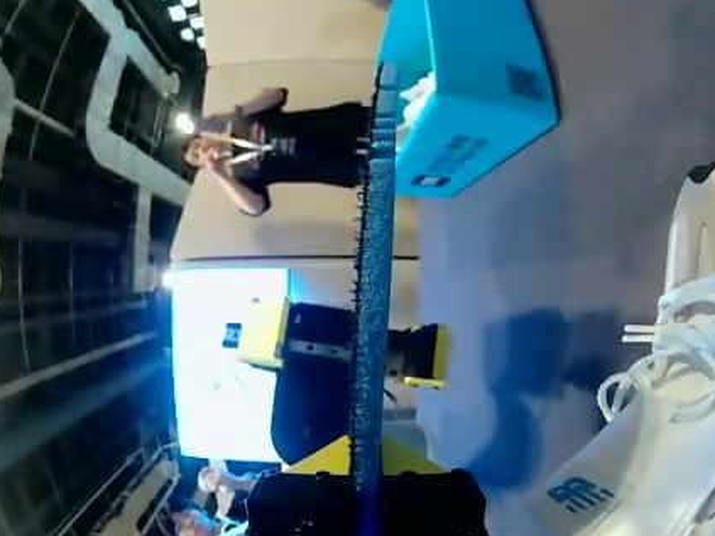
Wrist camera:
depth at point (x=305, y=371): 8.4 in
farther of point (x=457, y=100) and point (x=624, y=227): point (x=457, y=100)
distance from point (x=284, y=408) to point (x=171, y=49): 251.3 in
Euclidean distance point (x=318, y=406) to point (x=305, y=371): 0.9 in
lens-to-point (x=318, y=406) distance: 8.2 in
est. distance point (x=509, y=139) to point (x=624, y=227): 7.4 in
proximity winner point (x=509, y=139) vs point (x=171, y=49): point (x=509, y=139)
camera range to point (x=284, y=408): 8.2 in
